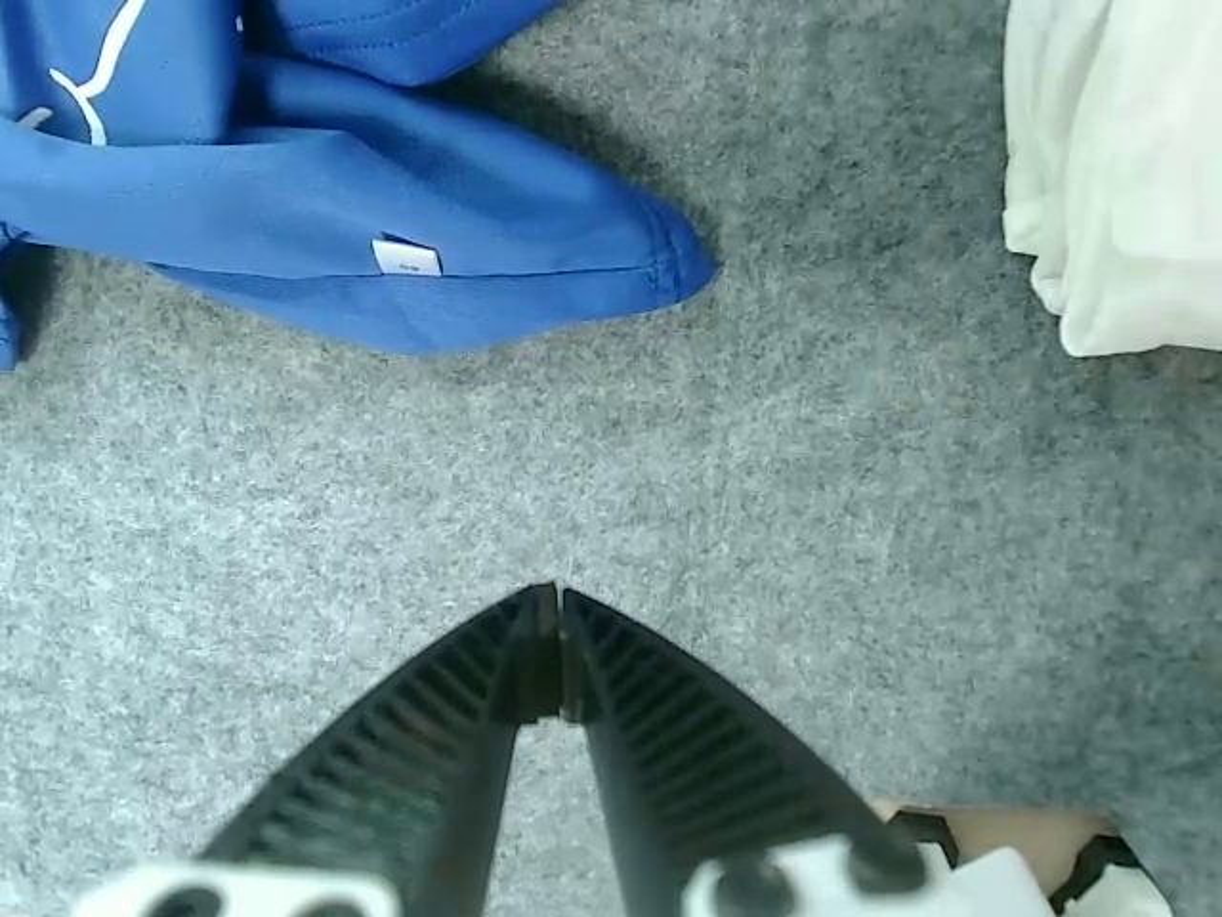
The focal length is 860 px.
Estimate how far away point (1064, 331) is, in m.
0.20
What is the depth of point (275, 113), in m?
0.18
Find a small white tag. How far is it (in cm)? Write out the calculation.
Position in the image: (396, 256)
Edges: (374, 256), (437, 259)
Size in the image = sqrt((437 - 374)**2 + (259 - 256)**2) = 63 px
Physical size ~ 1.4 cm
Distance = focal length * physical size / size in the image = 860 * 1.4 / 63 = 19.1 cm
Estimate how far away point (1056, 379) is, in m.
0.22
